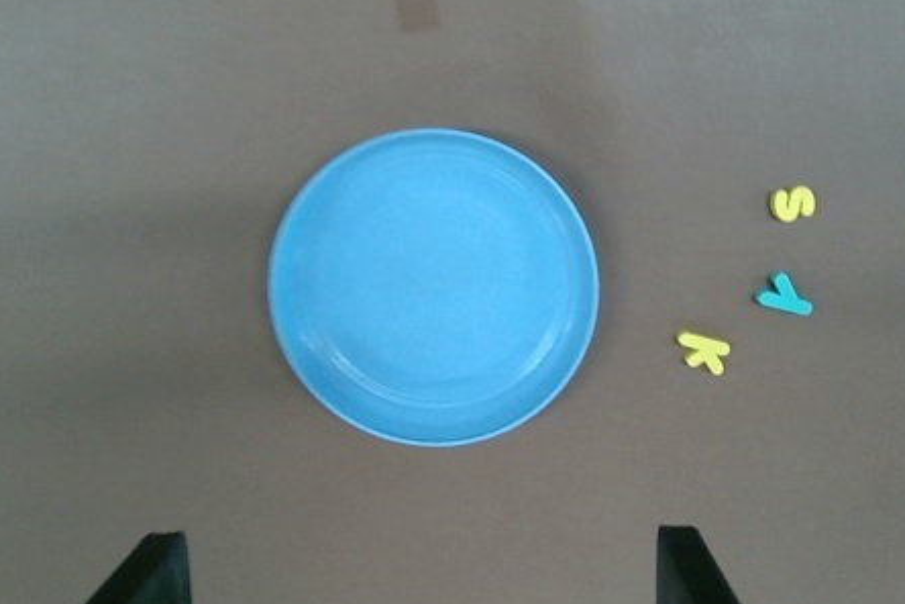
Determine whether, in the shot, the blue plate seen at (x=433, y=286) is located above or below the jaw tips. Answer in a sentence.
In the shot, the blue plate seen at (x=433, y=286) is above the jaw tips.
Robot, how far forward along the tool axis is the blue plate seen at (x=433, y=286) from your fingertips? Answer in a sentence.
The remaining forward travel before the fingers are even with the blue plate seen at (x=433, y=286) is 329 millimeters.
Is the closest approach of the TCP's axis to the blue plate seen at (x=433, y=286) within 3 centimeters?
yep
